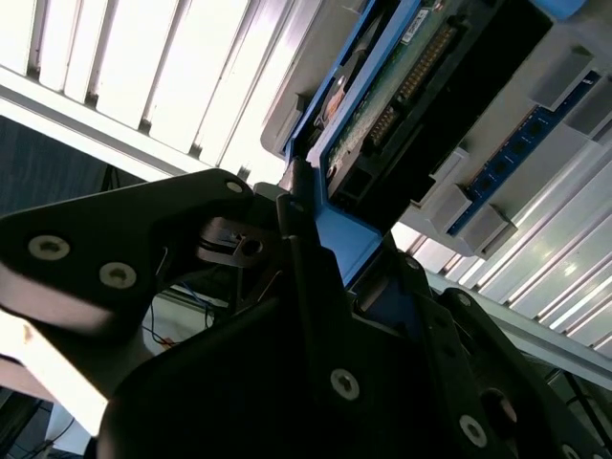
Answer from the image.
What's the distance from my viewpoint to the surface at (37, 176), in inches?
Approximately 48.2 inches.
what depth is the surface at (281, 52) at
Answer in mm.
Approximately 250 millimetres.
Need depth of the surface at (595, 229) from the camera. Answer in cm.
Approximately 31.6 centimetres.
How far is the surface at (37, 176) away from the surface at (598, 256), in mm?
Approximately 1455 millimetres.
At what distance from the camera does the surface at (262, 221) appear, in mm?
Approximately 113 millimetres.
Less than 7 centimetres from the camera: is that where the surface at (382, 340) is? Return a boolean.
False
